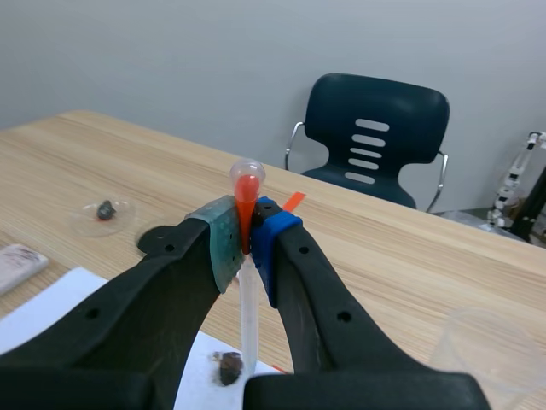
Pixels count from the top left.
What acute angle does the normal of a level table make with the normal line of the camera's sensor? Approximately 55 degrees
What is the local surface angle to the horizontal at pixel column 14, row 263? Approximately 2 degrees
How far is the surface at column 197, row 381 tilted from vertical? Approximately 90 degrees
